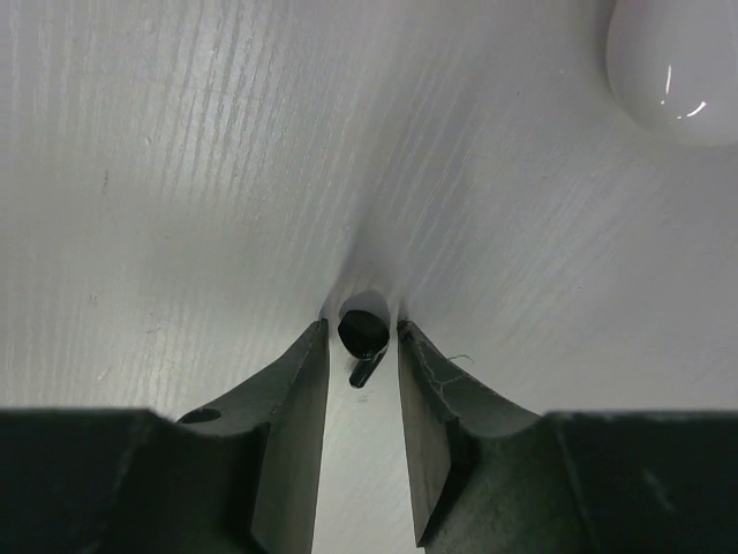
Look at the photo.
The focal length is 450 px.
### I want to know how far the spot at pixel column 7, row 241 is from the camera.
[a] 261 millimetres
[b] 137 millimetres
b

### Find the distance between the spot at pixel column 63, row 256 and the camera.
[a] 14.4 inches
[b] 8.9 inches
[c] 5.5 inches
c

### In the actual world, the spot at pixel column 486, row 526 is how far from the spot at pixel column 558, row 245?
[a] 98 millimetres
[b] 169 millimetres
a

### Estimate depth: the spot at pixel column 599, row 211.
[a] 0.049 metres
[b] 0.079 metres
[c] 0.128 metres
c

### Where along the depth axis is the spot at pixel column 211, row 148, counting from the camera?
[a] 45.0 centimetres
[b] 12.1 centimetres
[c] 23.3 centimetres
b

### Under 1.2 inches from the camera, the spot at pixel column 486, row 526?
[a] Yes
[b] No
b

